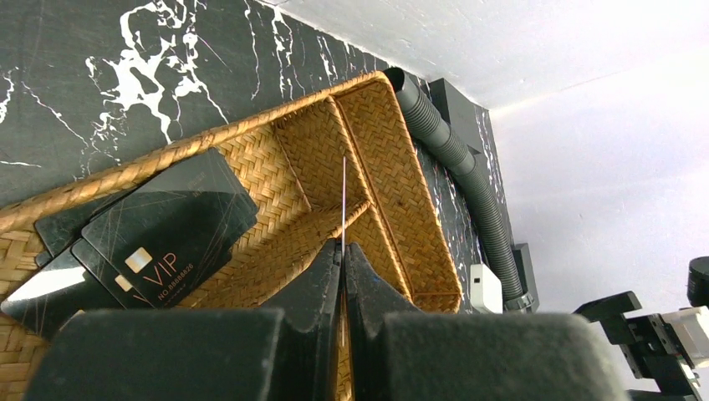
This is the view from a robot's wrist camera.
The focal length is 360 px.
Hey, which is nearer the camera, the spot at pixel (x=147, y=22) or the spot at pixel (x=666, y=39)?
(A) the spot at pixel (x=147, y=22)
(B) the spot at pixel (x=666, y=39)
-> (A)
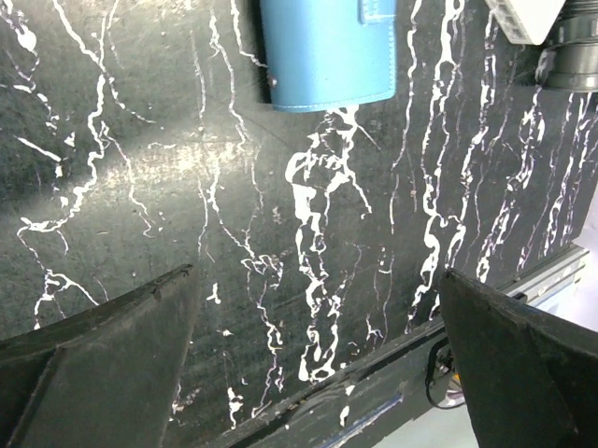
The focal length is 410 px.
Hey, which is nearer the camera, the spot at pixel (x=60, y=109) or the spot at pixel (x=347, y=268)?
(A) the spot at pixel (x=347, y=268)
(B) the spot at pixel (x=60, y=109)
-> (B)
